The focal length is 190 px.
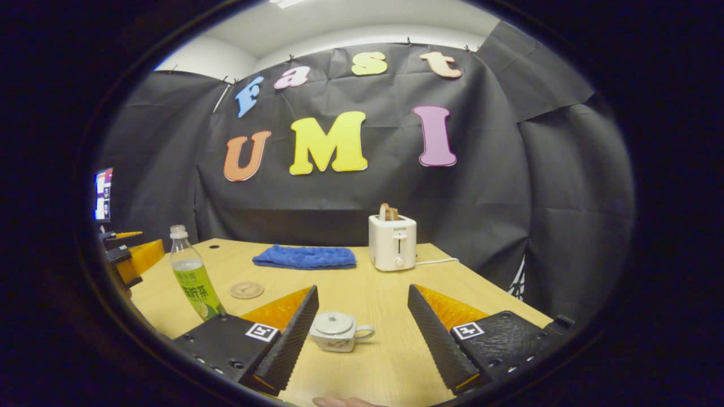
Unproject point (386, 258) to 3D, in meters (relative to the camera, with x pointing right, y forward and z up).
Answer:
(0.066, 0.509, -0.169)

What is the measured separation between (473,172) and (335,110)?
0.708 m

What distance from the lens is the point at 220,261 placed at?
485 mm

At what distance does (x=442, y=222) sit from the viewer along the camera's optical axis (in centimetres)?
73.3

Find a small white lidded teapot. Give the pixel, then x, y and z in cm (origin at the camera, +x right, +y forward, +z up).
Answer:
(337, 332), at (-3.1, 17.0, -17.2)

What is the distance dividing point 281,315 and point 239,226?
0.885m

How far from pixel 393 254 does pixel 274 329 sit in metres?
0.464

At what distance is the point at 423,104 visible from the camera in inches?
26.89

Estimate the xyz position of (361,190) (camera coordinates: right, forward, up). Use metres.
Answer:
(-0.007, 0.732, 0.079)

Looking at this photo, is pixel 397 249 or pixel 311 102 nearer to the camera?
pixel 397 249

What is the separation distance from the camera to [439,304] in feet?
0.346

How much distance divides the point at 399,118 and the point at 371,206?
18.16 inches

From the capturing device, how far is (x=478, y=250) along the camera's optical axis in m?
0.663

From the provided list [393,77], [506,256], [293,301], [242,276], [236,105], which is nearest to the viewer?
[293,301]

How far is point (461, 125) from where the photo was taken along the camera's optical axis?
64.4cm

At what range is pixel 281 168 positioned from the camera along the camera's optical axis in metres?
0.754

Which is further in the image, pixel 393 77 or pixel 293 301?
pixel 393 77

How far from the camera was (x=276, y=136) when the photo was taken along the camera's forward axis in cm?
77.4
